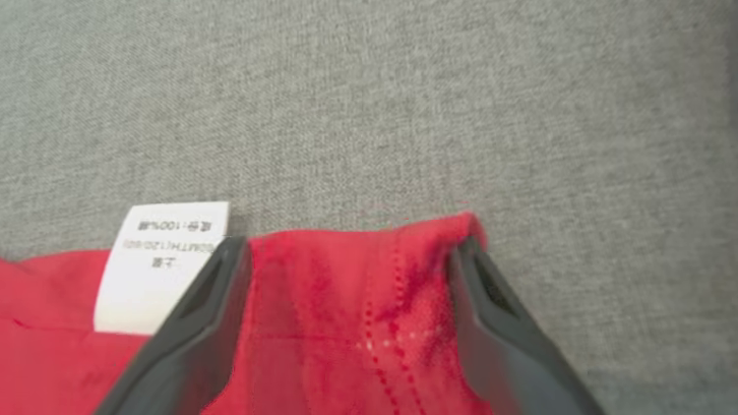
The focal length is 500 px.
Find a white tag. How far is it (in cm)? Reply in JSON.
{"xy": [164, 268], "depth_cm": 10.7}
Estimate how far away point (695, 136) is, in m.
0.09
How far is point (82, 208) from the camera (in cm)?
13.5
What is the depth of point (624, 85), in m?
0.10
